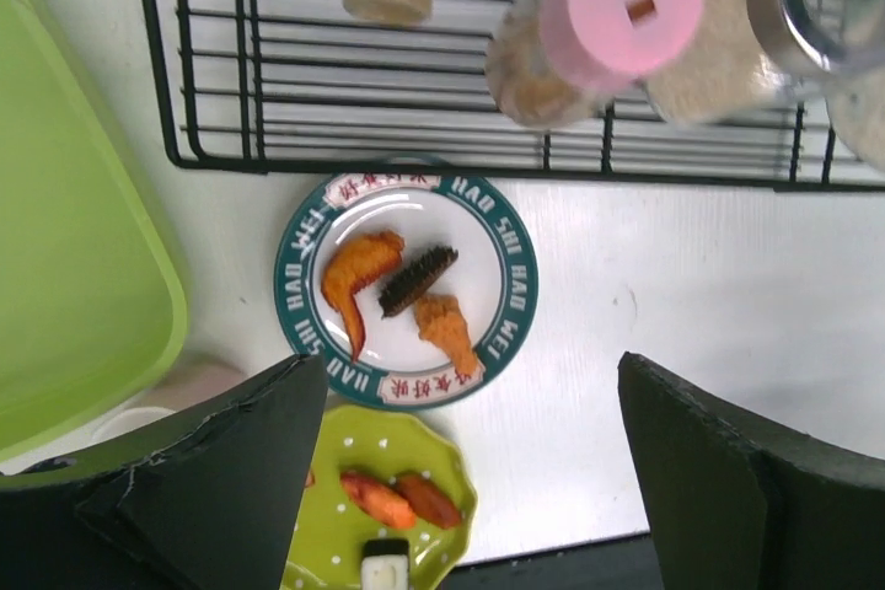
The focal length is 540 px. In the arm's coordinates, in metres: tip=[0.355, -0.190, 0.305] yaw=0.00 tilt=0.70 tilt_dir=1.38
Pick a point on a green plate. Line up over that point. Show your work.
Green plate: pixel (379, 443)
Where the gripper would land: (421, 258)
Offset right in the image ≈ -0.038 m
Offset up in the image ≈ -0.157 m
Image right, in the arm's axes = (cos(yaw), sin(yaw)) = (cos(0.00), sin(0.00)) = (1.000, 0.000)
Image up, in the arm's axes = (-sin(yaw), cos(yaw)) = (0.000, 1.000)
Move = offset right × image right + offset up × image up = -0.038 × (1.000, 0.000) + (-0.157) × (0.000, 1.000) = (-0.038, -0.157) m
Target = tip + move = (0.355, -0.190) + (-0.038, -0.157) = (0.317, -0.347) m
Length of the move = √((-0.038)² + (-0.157)²) = 0.162 m
Lined up already (within 0.02 m)? 0.162 ≥ 0.02, so no
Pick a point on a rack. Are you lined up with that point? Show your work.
Rack: pixel (317, 91)
Where the gripper would land: (421, 258)
Offset right in the image ≈ -0.072 m
Offset up in the image ≈ 0.122 m
Image right, in the arm's axes = (cos(yaw), sin(yaw)) = (cos(0.00), sin(0.00)) = (1.000, 0.000)
Image up, in the arm's axes = (-sin(yaw), cos(yaw)) = (0.000, 1.000)
Move = offset right × image right + offset up × image up = -0.072 × (1.000, 0.000) + 0.122 × (0.000, 1.000) = (-0.072, 0.122) m
Target = tip + move = (0.355, -0.190) + (-0.072, 0.122) = (0.283, -0.068) m
Length of the move = √((-0.072)² + 0.122²) = 0.142 m
Lined up (within 0.02 m)? 0.142 ≥ 0.02, so no
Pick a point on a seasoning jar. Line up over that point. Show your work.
Seasoning jar: pixel (574, 48)
Where the gripper would land: (421, 258)
Offset right in the image ≈ 0.041 m
Offset up in the image ≈ 0.095 m
Image right, in the arm's axes = (cos(yaw), sin(yaw)) = (cos(0.00), sin(0.00)) = (1.000, 0.000)
Image up, in the arm's axes = (-sin(yaw), cos(yaw)) = (0.000, 1.000)
Move = offset right × image right + offset up × image up = 0.041 × (1.000, 0.000) + 0.095 × (0.000, 1.000) = (0.041, 0.095) m
Target = tip + move = (0.355, -0.190) + (0.041, 0.095) = (0.396, -0.095) m
Length of the move = √(0.041² + 0.095²) = 0.103 m
Lined up already (within 0.02 m)? 0.103 ≥ 0.02, so no
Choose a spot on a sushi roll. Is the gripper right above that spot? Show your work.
Sushi roll: pixel (386, 552)
Where the gripper would land: (421, 258)
Offset right in the image ≈ -0.035 m
Offset up in the image ≈ -0.250 m
Image right, in the arm's axes = (cos(yaw), sin(yaw)) = (cos(0.00), sin(0.00)) = (1.000, 0.000)
Image up, in the arm's axes = (-sin(yaw), cos(yaw)) = (0.000, 1.000)
Move = offset right × image right + offset up × image up = -0.035 × (1.000, 0.000) + (-0.250) × (0.000, 1.000) = (-0.035, -0.250) m
Target = tip + move = (0.355, -0.190) + (-0.035, -0.250) = (0.320, -0.440) m
Length of the move = √((-0.035)² + (-0.250)²) = 0.252 m
Lined up (within 0.02 m)? 0.252 ≥ 0.02, so no
